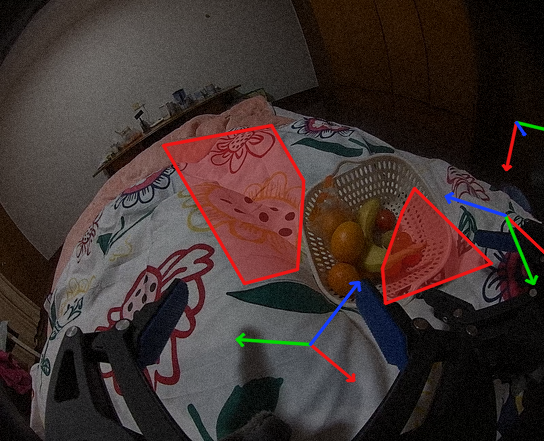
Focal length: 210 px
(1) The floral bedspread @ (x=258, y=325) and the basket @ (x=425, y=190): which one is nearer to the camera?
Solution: the floral bedspread
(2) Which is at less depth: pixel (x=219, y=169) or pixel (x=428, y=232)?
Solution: pixel (x=428, y=232)
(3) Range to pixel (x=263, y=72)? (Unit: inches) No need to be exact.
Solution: roughly 98 inches
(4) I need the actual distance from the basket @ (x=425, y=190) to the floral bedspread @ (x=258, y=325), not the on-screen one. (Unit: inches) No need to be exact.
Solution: roughly 9 inches
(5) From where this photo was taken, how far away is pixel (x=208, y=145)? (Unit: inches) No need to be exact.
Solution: roughly 25 inches
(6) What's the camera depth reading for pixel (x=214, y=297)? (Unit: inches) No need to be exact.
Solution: roughly 6 inches
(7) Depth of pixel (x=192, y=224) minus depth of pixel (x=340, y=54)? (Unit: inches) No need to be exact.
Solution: roughly -49 inches
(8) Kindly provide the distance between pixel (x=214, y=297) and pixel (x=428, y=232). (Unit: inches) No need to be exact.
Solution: roughly 10 inches
